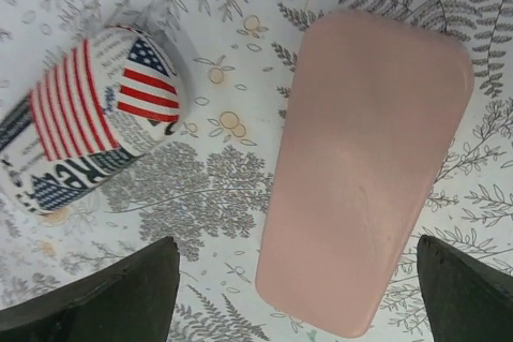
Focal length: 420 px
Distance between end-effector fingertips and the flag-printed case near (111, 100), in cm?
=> approximately 12.0cm
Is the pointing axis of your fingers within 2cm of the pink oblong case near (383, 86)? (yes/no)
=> no
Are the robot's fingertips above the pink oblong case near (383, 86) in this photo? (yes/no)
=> no
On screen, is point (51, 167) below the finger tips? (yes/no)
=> no
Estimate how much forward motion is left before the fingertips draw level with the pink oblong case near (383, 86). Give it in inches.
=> approximately 2.2in
